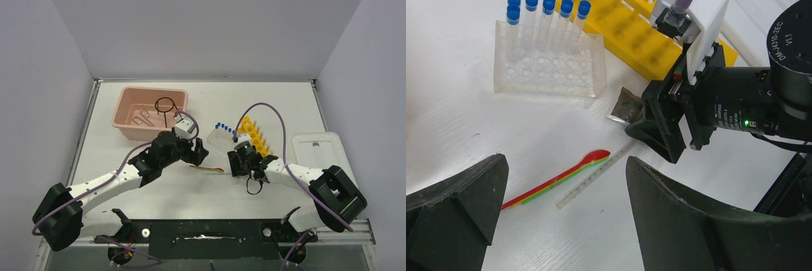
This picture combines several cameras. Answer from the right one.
Q1. How much more forward travel do the fingers need to be level with the stacked coloured spoons located at (x=568, y=173)? [mm] Format: JSON
A1. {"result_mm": 70}

